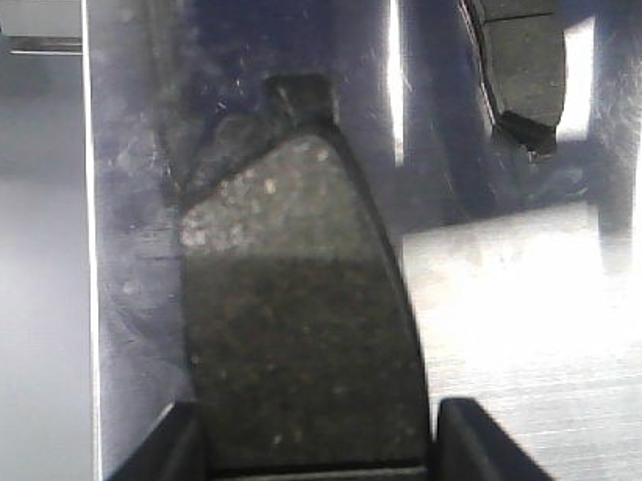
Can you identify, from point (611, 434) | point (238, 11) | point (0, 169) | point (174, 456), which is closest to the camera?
point (174, 456)

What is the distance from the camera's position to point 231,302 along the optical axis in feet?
0.382

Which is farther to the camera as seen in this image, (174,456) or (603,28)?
(603,28)

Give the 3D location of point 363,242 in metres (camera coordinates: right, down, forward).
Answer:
(0.006, 0.000, 0.115)

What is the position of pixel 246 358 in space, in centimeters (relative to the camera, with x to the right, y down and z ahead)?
(-1.1, 1.8, 11.7)

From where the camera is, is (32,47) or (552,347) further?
(32,47)

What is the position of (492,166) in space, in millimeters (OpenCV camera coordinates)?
(71, -31, 319)

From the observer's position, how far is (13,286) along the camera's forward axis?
1099mm

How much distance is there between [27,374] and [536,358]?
3.007 feet

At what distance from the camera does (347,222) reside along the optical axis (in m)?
0.114

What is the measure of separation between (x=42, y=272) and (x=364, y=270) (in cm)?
107.0

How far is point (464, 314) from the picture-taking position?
0.979 ft

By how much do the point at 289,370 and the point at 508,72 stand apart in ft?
0.794

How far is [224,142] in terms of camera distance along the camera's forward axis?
0.119 meters

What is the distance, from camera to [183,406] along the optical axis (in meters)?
0.113

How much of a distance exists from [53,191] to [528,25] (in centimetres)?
93.5

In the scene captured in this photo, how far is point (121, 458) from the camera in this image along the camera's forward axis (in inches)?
10.77

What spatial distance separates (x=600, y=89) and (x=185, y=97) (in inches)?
6.94

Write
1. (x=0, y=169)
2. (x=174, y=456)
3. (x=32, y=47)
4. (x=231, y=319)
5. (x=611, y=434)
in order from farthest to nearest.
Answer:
(x=0, y=169)
(x=32, y=47)
(x=611, y=434)
(x=231, y=319)
(x=174, y=456)

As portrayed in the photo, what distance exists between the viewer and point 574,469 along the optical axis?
282 mm

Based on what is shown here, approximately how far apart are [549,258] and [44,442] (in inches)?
35.29

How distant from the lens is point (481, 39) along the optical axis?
13.09 inches
